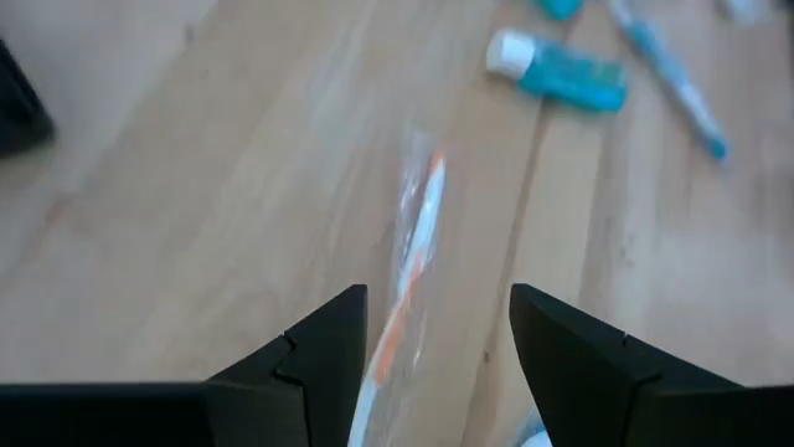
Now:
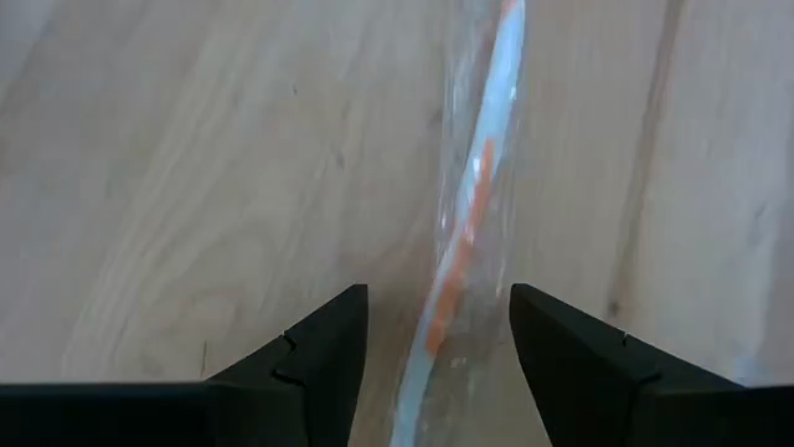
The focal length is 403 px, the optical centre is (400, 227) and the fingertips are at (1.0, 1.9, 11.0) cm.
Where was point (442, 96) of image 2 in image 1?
[393, 214]
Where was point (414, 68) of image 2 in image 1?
[376, 195]
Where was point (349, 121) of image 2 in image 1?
[331, 225]
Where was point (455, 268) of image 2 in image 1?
[396, 328]
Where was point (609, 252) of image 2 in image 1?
[486, 323]
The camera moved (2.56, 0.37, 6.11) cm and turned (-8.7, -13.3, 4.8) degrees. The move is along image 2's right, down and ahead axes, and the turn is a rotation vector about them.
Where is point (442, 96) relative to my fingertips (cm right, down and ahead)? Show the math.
Match in image 1: (393, 214)
Lens distortion: small
With the camera's turn undone = (393, 214) rotated by (8.7, 13.3, -4.8) degrees = (485, 147)
Shift in y = 147 − 96 = 51 px
Pixels from centre = 147 − 227 = -80 px
Depth = (focal length × move down − pixels from centre × move ahead) ÷ shift = (403 × 0.37 − (-80) × 6.11) ÷ 51 = (149.11 − (-488.8)) ÷ 51 = 637.91 ÷ 51 = 12.5 cm
Right of the camera = (x − centre x) × depth ÷ focal length = (442 − 400) × 12.5 ÷ 403 = 1.3 cm
Down from the camera = (y − centre y) × depth ÷ focal length = (96 − 227) × 12.5 ÷ 403 = -4.1 cm
From the fingertips = (right, down, depth) − fingertips = (1.3, -4.1, 12.5) − (1.0, 1.9, 11.0) = (0.3, -6.0, 1.5) cm
Would closing now pinch that exact spot? no
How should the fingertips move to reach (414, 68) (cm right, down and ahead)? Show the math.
Match in image 1: (376, 195)
Lens distortion: small
With the camera's turn undone = (376, 195) rotated by (8.7, 13.3, -4.8) degrees = (466, 129)
Shift in y = 129 − 68 = 61 px
Pixels from centre = 129 − 227 = -98 px
Depth = (focal length × move down − pixels from centre × move ahead) ÷ shift = (403 × 0.37 − (-98) × 6.11) ÷ 61 = (149.11 − (-598.78)) ÷ 61 = 747.89 ÷ 61 = 12.3 cm
Right of the camera = (x − centre x) × depth ÷ focal length = (414 − 400) × 12.3 ÷ 403 = 0.4 cm
Down from the camera = (y − centre y) × depth ÷ focal length = (68 − 227) × 12.3 ÷ 403 = -4.9 cm
From the fingertips = (right, down, depth) − fingertips = (0.4, -4.9, 12.3) − (1.0, 1.9, 11.0) = (-0.6, -6.8, 1.3) cm
Would closing now pinch that exact spot? no
